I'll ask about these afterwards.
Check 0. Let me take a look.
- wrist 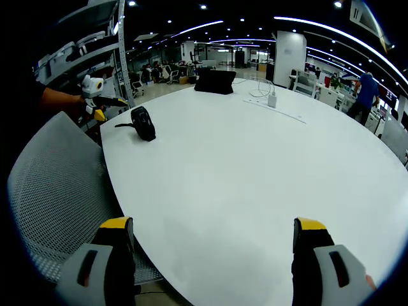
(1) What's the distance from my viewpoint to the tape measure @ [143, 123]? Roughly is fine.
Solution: 33 centimeters
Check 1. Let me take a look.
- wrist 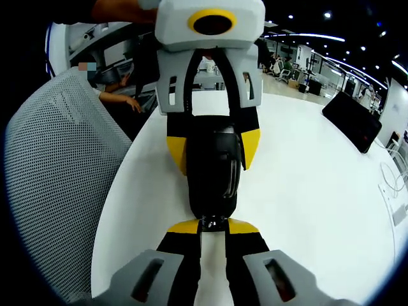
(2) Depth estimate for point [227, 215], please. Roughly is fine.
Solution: 12 centimeters
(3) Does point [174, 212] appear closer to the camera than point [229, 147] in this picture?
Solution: no
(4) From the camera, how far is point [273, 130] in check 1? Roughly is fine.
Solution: 25 centimeters
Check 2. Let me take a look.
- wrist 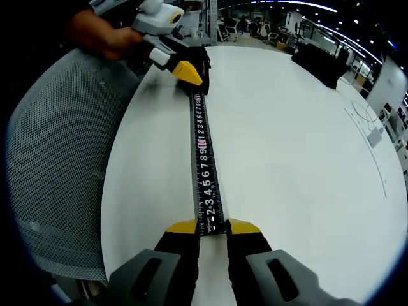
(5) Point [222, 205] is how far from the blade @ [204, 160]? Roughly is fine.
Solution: 5 centimeters
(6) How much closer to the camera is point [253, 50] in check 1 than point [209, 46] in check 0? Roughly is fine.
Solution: 484 centimeters
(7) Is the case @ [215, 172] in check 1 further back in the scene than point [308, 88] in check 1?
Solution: no
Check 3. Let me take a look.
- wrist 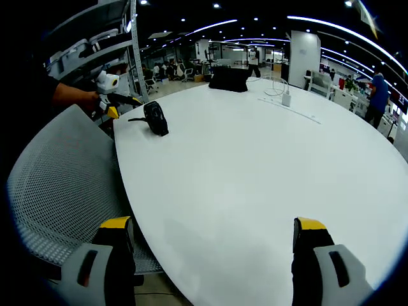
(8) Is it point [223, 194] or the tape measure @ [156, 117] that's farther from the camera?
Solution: the tape measure @ [156, 117]
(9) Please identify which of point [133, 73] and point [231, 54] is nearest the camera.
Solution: point [133, 73]
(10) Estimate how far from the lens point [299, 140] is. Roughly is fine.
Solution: 31 centimeters
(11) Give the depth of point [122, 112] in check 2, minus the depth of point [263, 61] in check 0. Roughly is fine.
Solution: -435 centimeters
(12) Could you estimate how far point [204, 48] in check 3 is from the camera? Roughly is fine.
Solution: 464 centimeters
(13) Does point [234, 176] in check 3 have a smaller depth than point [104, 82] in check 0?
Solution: yes
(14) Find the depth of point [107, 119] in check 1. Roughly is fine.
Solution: 18 centimeters
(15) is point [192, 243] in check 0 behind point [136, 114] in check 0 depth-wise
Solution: no
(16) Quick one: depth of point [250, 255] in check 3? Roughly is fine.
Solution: 14 centimeters
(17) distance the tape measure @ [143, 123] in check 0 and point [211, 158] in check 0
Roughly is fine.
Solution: 21 centimeters
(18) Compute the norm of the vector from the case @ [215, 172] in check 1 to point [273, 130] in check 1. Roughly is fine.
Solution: 21 centimeters
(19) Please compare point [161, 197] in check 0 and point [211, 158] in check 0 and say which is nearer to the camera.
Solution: point [161, 197] in check 0
